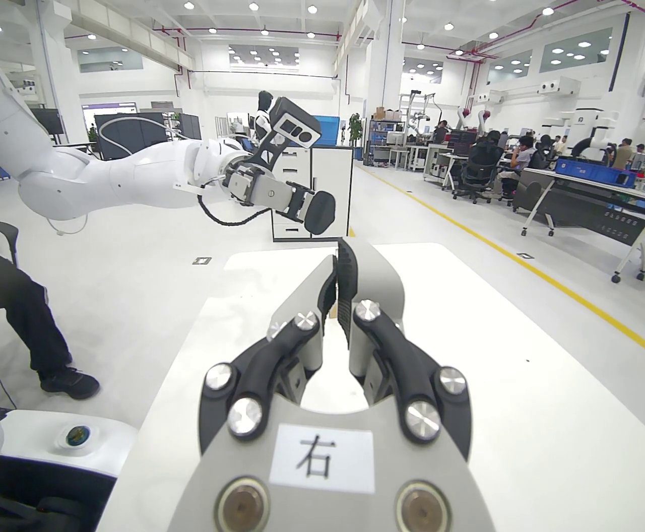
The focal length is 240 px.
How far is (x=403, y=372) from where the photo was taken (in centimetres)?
6.7

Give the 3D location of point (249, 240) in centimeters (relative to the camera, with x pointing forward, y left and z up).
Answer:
(232.3, 71.3, 11.3)

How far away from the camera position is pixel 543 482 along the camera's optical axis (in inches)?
7.63

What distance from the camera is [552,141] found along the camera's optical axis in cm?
268.1

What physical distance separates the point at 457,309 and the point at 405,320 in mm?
104

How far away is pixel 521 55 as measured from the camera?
4.758m

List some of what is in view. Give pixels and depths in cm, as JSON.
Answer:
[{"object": "white cabinet", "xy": [342, 182], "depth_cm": 195.0}]

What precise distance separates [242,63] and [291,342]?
701.2cm

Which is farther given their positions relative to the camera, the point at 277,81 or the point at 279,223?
the point at 277,81

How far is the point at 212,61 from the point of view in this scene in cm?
521.8

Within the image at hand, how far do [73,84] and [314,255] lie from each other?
7.220 m

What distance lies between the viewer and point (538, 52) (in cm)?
444.0

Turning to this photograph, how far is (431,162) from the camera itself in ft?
15.510

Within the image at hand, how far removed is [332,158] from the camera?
1.855m

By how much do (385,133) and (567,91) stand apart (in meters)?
3.486

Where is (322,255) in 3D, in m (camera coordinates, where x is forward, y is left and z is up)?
(0.636, 0.002, -0.010)

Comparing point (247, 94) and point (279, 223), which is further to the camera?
point (247, 94)

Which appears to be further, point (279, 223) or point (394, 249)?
point (279, 223)
